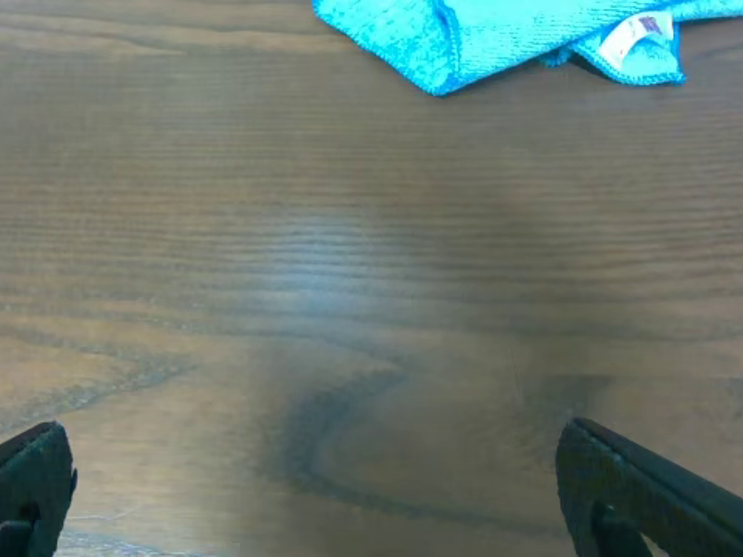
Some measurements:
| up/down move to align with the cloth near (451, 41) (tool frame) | Up 7.5 cm |
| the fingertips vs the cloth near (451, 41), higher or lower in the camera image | Lower |
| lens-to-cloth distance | 25.5 cm |
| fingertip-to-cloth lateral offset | Right 7.2 cm |
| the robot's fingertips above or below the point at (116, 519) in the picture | Above |
